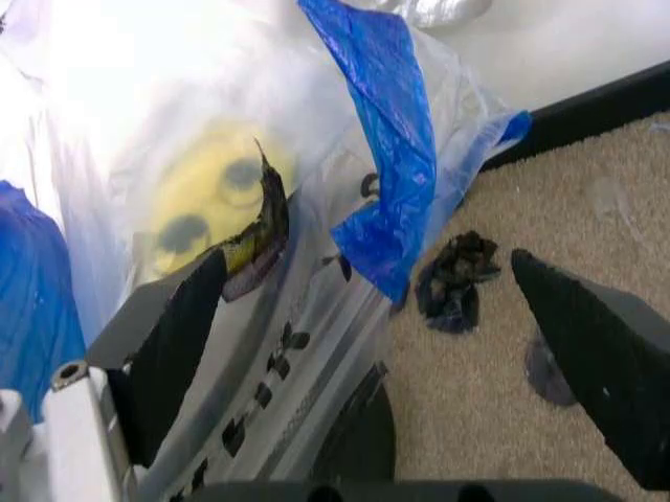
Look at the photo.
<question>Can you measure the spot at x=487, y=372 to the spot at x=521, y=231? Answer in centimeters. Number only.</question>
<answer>14.0</answer>
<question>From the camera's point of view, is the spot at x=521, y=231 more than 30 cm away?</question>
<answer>yes</answer>
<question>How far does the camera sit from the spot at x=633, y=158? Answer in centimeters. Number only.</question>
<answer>38.5</answer>
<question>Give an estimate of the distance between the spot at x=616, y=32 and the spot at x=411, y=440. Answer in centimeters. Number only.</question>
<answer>38.6</answer>
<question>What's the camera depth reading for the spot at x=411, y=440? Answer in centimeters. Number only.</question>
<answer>35.8</answer>
